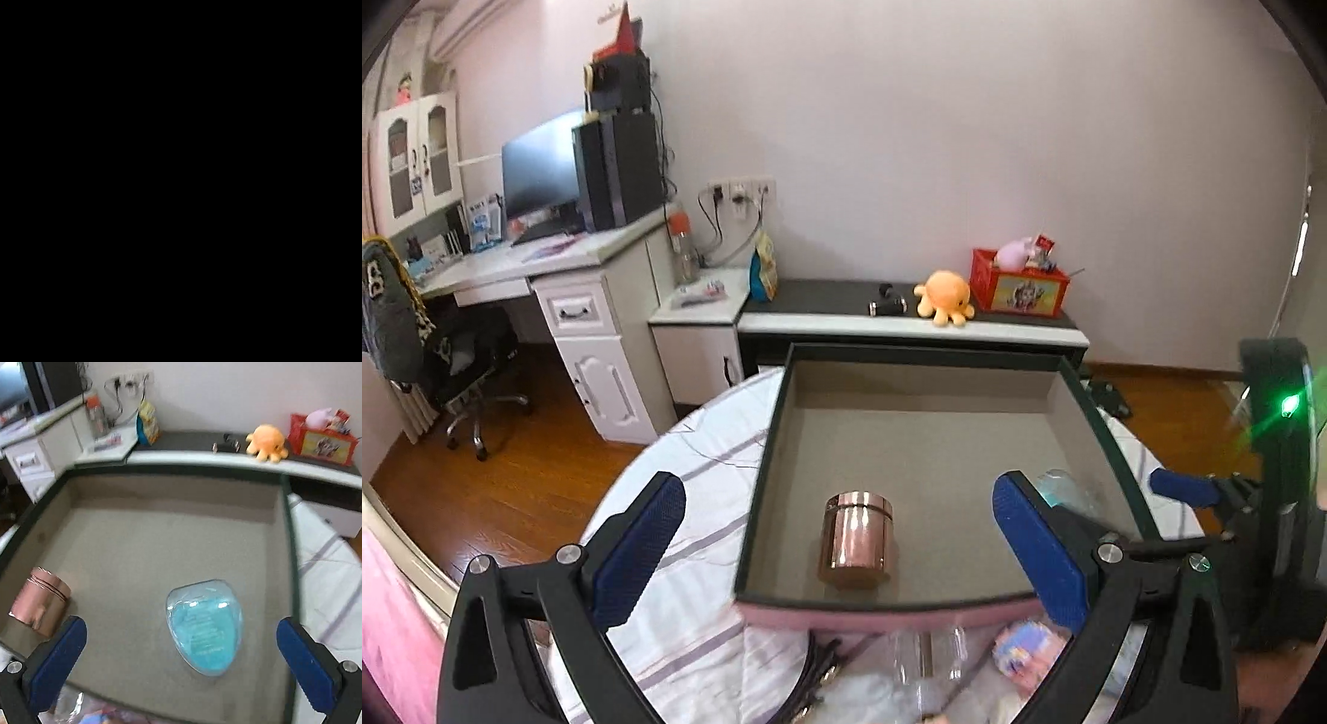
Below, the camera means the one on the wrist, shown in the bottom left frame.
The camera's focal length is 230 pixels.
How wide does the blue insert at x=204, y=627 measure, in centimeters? 5.9 centimeters
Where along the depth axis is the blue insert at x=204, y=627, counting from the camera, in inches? 6.9 inches
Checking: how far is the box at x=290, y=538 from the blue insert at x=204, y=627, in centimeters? 10.0 centimeters
